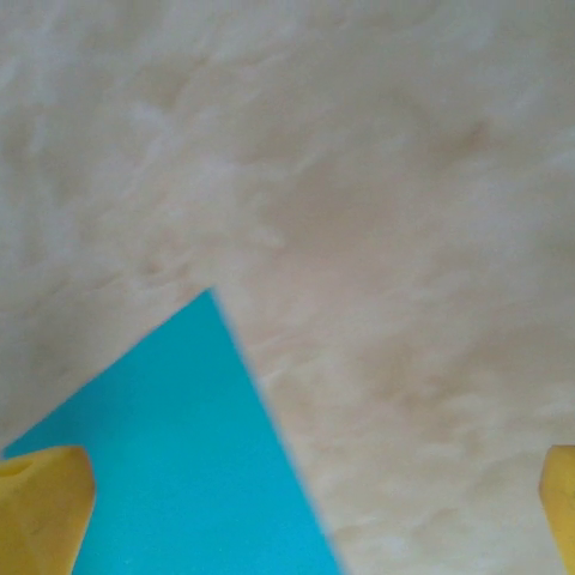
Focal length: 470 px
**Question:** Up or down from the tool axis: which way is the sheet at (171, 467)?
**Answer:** Down

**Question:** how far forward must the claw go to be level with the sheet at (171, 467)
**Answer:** 93 mm

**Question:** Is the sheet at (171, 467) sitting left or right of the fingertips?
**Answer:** Left

